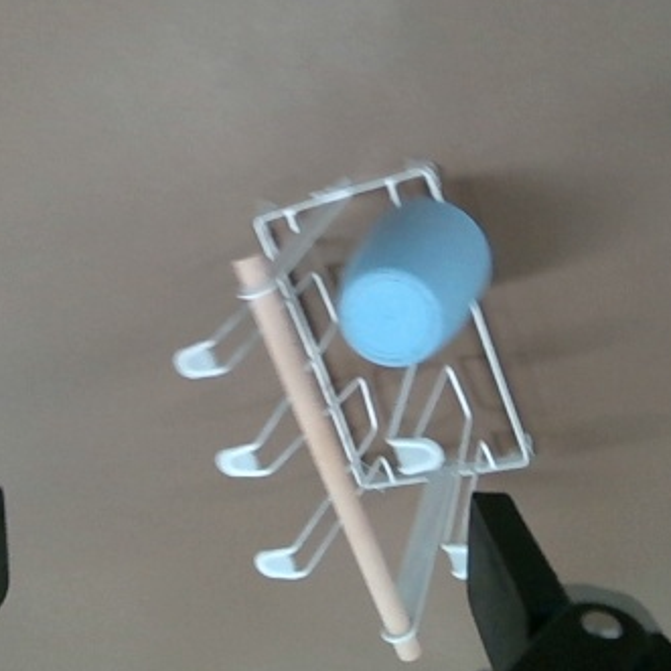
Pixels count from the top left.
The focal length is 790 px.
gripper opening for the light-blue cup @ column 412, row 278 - 0.067 meters
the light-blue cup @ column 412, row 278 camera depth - 0.384 meters
